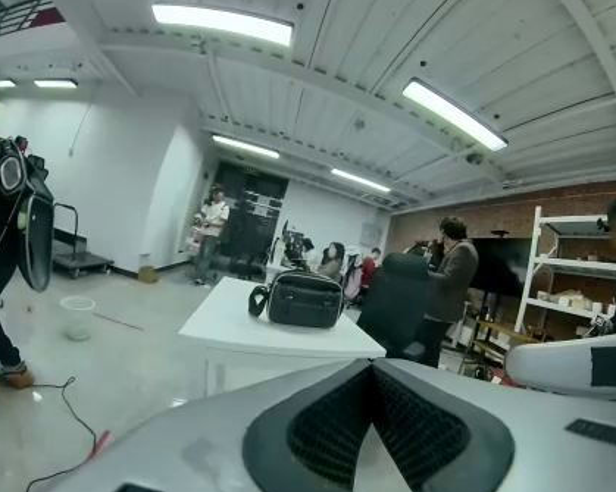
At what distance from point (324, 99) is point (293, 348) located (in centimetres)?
288.4

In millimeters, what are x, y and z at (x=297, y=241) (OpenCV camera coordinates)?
(-114, -48, 2460)

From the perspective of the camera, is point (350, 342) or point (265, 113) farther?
point (265, 113)

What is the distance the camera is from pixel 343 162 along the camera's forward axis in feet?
13.508

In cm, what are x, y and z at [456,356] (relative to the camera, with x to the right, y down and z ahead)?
(179.9, 142.0, 218.8)

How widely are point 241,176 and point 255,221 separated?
1076 mm

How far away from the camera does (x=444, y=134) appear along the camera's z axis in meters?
2.257

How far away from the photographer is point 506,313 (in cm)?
205.5

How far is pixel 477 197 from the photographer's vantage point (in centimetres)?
293.4

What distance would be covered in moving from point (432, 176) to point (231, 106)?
3.629 meters

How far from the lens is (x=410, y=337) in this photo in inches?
48.45

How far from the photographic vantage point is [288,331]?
679 millimetres

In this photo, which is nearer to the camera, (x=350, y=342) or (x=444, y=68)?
(x=350, y=342)

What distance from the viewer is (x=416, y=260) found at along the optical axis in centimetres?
136.2

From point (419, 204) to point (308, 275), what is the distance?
4590mm

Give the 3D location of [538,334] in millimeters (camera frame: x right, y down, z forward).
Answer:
(2094, 850, 1271)

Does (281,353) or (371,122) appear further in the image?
(371,122)

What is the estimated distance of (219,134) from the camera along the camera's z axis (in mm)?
3528

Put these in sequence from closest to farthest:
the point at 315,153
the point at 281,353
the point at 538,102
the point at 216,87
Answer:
the point at 281,353, the point at 538,102, the point at 216,87, the point at 315,153

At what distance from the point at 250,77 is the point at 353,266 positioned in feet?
8.998

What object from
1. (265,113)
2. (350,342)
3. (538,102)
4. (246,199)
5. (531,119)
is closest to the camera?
(350,342)

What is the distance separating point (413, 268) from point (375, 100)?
1.934 meters

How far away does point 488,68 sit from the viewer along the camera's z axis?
114.3cm
